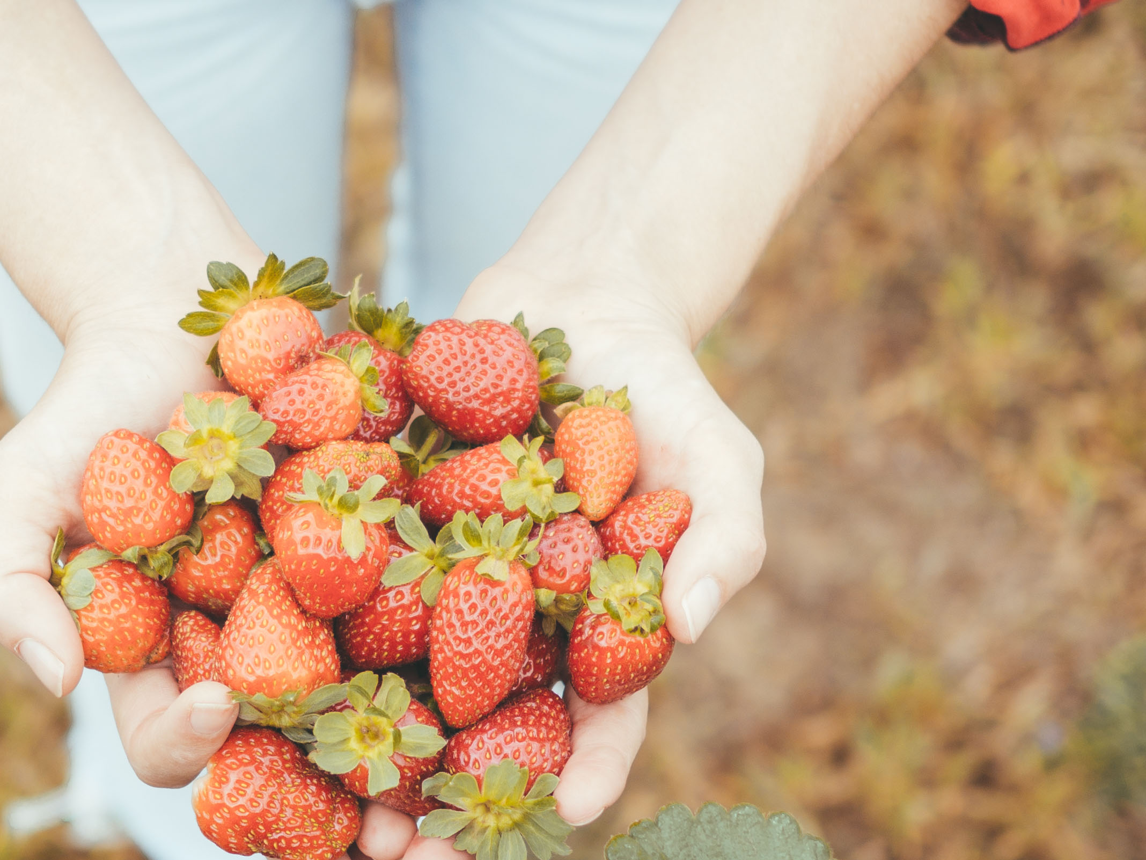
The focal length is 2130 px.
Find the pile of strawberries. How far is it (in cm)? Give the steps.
Position in the image: (377, 567)
Opposite edges: (182, 405), (567, 729)
Size in the image = √((567 - 182)² + (729 - 405)²) = 503 px
True size ≈ 14.6 cm
Distance from the camera = focal length · true size / size in the image = 2130 · 14.6 / 503 = 61.8 cm
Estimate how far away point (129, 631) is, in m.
0.62
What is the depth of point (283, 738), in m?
0.61
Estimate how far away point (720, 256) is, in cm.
67.1
